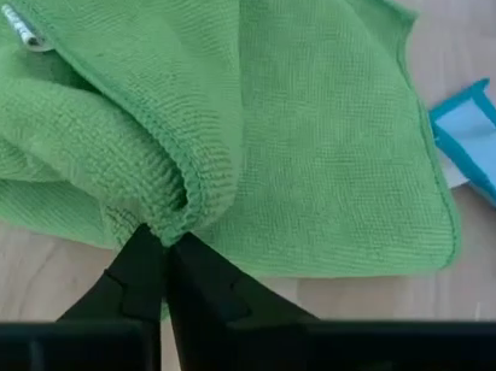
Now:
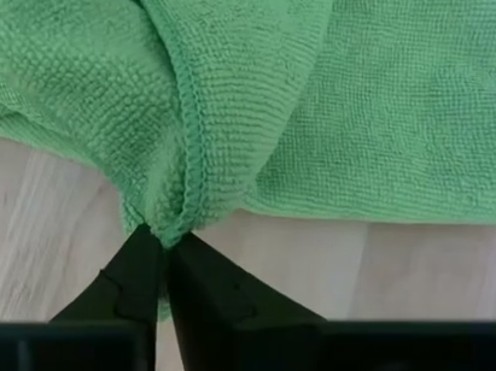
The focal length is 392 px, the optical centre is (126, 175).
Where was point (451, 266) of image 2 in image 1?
[371, 313]
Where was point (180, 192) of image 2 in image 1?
moved
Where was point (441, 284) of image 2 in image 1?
hidden
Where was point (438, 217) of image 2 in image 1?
[353, 271]
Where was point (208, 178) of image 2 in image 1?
moved
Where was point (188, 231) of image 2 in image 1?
on the gripper
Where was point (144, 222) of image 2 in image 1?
on the gripper
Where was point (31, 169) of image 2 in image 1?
out of view
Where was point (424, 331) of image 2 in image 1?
on the gripper
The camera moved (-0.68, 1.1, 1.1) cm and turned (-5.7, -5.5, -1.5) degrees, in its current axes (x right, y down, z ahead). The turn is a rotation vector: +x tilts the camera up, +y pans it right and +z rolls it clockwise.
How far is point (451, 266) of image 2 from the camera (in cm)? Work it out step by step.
Match in image 1: (371, 313)
Lens distortion: too large to triangulate
Depth ≈ 15.3 cm
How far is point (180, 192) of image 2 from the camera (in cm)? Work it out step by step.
Match in image 1: it moved, so can't triangulate
Depth ≈ 10.2 cm
